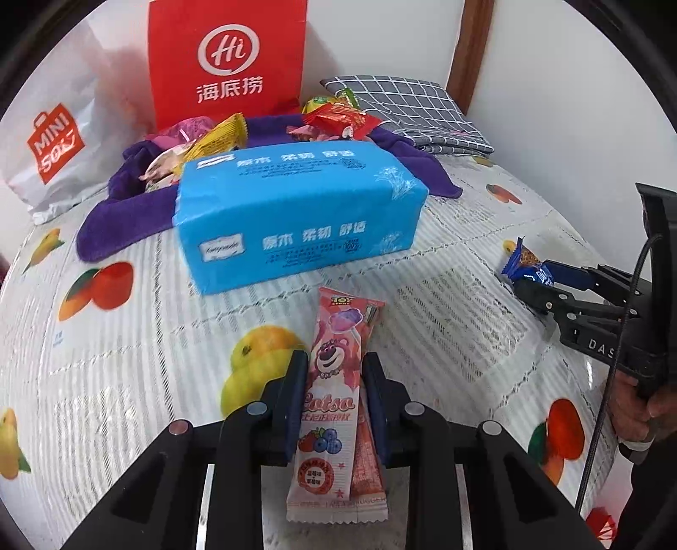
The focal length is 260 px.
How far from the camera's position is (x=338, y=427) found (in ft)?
0.290

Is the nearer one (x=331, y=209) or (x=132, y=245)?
(x=331, y=209)

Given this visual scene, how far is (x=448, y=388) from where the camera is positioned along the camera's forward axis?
0.402ft

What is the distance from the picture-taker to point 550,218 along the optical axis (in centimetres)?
29.5

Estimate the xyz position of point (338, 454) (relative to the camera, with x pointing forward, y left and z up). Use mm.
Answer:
(81, -2, -58)

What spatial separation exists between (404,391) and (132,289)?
0.599 ft

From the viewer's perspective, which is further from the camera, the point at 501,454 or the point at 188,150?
the point at 188,150

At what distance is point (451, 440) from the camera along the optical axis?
0.060 m

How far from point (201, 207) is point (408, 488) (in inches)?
6.53

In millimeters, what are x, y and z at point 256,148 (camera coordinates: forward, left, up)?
(159, 55, 103)

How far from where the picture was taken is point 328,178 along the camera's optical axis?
13.6 cm

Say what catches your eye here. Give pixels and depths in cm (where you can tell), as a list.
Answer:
- red Hi paper bag (227,59)
- blue tissue pack (297,211): 13.3 cm
- white Miniso bag (50,140)
- fruit-print tablecloth (127,363): 11.2 cm
- long pink Lotso snack packet (334,380): 10.3 cm

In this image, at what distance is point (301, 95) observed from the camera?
0.399 metres

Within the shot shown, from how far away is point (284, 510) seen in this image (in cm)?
7.9

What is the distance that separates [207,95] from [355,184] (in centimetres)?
31.1

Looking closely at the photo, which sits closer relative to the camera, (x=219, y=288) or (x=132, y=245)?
(x=219, y=288)

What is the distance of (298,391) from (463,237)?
0.204 meters

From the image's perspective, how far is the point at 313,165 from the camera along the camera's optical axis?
143mm
